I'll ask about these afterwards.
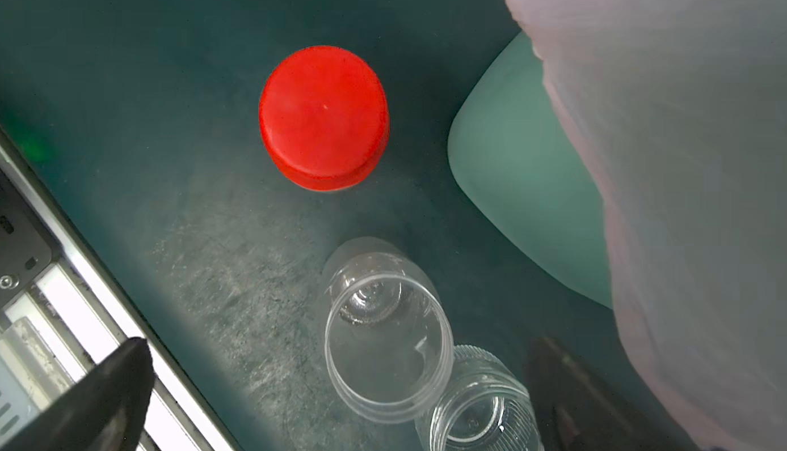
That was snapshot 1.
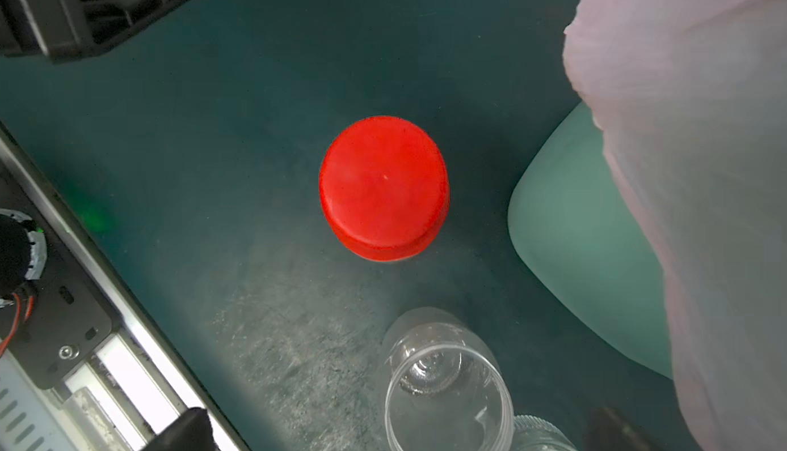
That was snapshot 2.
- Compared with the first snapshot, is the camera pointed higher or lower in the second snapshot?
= higher
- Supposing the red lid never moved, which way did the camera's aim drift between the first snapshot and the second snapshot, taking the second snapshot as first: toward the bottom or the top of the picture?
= the bottom
